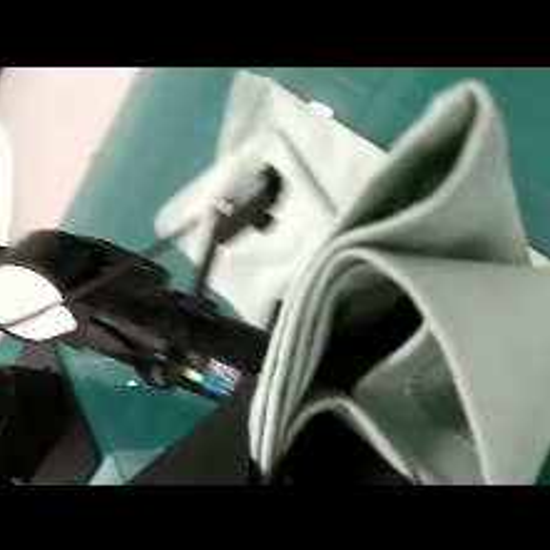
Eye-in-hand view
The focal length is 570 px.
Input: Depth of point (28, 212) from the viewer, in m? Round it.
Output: 1.08 meters
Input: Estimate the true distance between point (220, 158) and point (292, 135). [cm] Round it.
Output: 10 centimeters
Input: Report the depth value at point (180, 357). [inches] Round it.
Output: 14 inches
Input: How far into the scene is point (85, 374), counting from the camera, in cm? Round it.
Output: 70 centimeters
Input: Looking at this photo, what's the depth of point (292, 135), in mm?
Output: 546 millimeters
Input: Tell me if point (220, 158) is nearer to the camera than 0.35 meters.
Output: No
